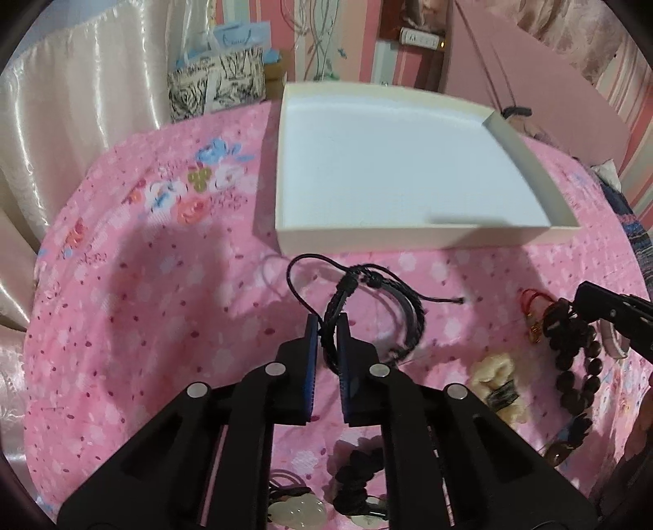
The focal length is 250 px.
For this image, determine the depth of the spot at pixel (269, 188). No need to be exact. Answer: 209 mm
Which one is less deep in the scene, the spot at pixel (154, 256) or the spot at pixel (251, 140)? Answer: The spot at pixel (154, 256)
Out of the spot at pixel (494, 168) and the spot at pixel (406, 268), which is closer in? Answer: The spot at pixel (406, 268)
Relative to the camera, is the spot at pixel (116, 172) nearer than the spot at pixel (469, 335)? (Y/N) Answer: N
